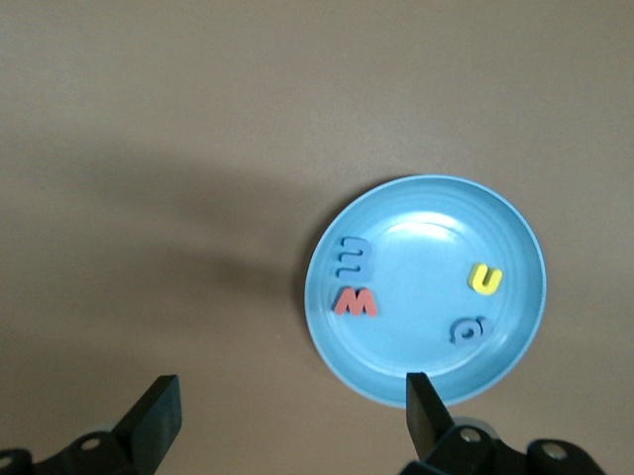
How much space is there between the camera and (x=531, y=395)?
349 millimetres

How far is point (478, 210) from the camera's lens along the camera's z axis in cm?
30.8

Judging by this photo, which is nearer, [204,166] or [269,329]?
[204,166]

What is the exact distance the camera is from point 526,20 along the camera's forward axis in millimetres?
293

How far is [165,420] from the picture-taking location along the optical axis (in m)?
0.13

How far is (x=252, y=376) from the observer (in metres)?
0.34

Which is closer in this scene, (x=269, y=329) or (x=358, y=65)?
(x=358, y=65)

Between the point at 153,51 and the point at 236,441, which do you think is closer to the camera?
the point at 153,51

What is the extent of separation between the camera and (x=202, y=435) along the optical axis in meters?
0.34

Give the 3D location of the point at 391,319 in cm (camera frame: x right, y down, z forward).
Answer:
(6.2, 6.8, 32.8)

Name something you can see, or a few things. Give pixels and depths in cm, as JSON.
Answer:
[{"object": "blue plate", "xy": [427, 288], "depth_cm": 32.5}]

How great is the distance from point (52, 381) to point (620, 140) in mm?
523

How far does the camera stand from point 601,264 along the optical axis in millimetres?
329

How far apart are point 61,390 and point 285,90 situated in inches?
12.66

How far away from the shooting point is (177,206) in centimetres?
30.9

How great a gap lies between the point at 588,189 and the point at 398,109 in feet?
0.57

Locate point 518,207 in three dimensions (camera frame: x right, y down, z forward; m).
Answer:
(0.167, -0.027, 0.319)

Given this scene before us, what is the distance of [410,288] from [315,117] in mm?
161
